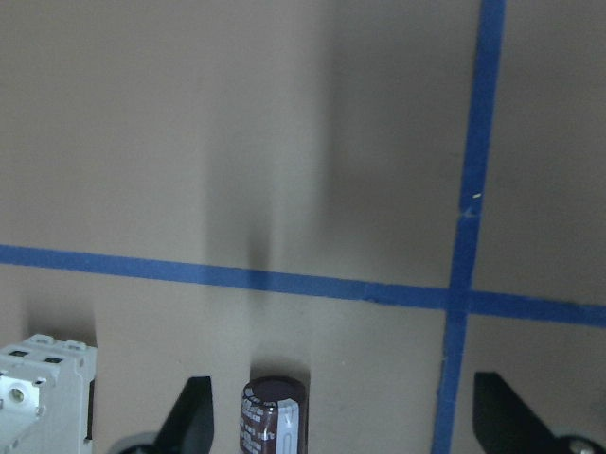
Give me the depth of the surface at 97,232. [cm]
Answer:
21.2
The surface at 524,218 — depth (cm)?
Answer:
18.9
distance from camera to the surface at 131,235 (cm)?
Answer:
21.0
